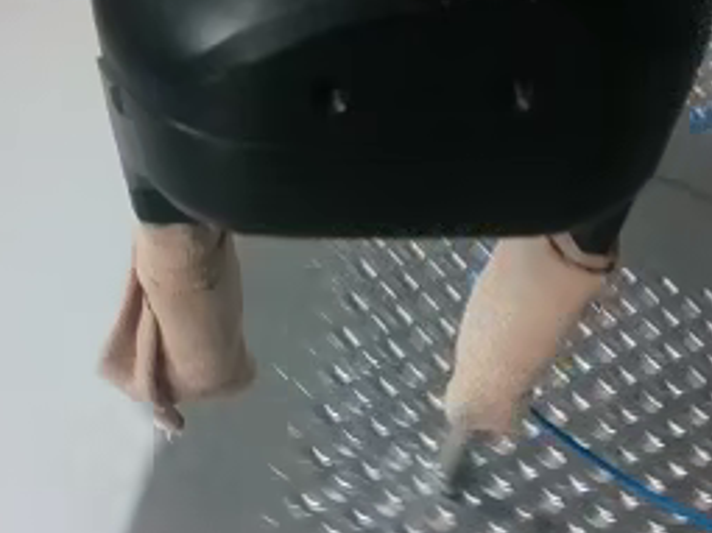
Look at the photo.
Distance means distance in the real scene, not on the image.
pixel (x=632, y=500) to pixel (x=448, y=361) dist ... 92 mm
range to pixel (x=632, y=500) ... 340 mm
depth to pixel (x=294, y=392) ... 345 mm
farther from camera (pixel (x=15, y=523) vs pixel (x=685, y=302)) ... pixel (x=685, y=302)
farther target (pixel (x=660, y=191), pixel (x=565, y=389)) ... pixel (x=660, y=191)
